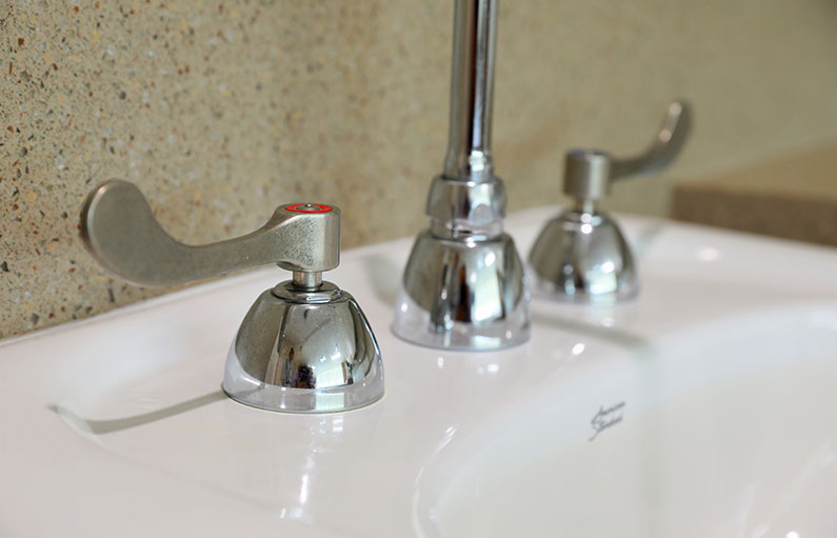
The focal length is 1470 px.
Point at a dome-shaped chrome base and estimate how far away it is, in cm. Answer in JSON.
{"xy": [305, 353], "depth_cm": 55.6}
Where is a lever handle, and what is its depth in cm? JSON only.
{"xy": [182, 262], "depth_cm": 49.6}
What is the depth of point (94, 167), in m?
0.613
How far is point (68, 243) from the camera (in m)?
0.610
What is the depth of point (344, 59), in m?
0.735
